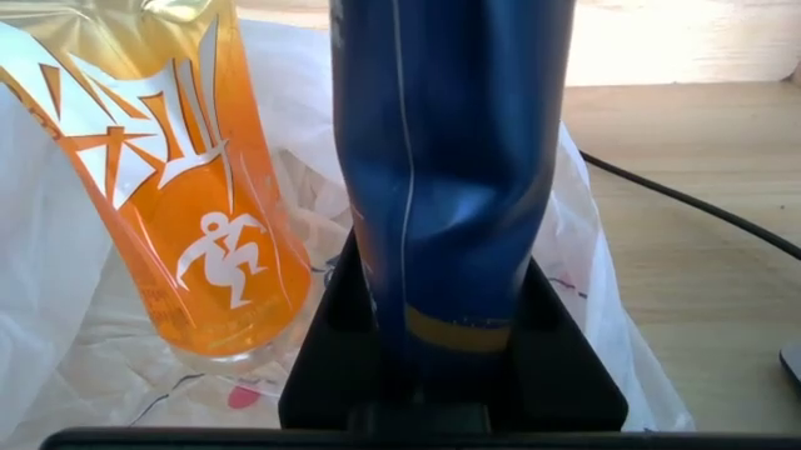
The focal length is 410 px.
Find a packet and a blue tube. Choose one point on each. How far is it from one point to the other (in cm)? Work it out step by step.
Packet: at (123, 69), depth: about 10.1 cm
Blue tube: at (448, 66), depth: about 4.5 cm
Difference in the image plane: about 7.7 cm
Depth difference = 10.1 - 4.5 = 5.6 cm
Distance = sqrt(difference in the image plane^2 + depth difference^2) = sqrt(7.7^2 + 5.6^2) = 9.5 cm
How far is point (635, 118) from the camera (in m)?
0.34
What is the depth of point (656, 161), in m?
0.29
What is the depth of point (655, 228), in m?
0.24
